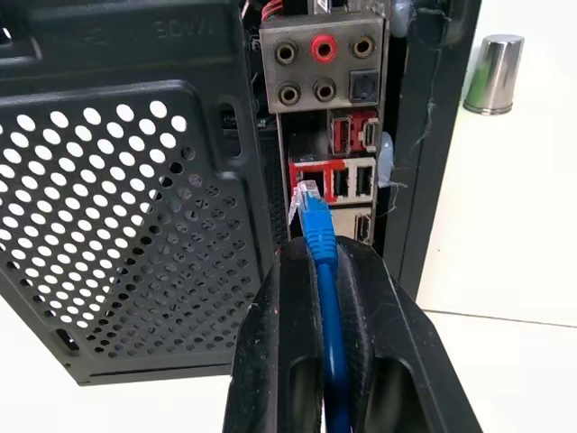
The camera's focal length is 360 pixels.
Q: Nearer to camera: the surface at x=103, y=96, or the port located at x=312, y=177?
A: the surface at x=103, y=96
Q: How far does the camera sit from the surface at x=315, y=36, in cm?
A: about 10.8 centimetres
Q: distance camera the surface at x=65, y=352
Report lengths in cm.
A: about 18.6 centimetres
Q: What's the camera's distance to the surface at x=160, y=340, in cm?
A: about 19.0 centimetres
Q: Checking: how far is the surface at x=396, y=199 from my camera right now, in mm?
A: about 148 millimetres
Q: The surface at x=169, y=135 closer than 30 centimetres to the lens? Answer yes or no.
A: yes
